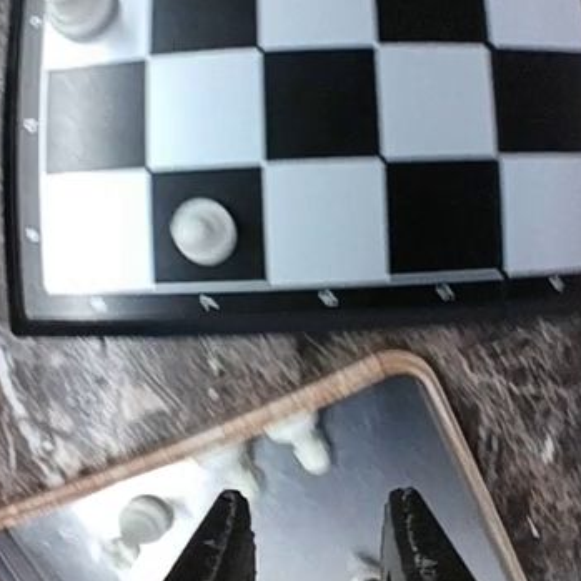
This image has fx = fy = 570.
jaw tips to the pawn at (82,4) forward along the approach axis = 9 centimetres.
the board at (473,67) alignment move from the gripper's centerline = 4 centimetres right, 6 centimetres up.
end effector to the board at (473,67) axial = 9 centimetres.
lateral gap from the fingertips to the pawn at (82,4) = 6 centimetres left.
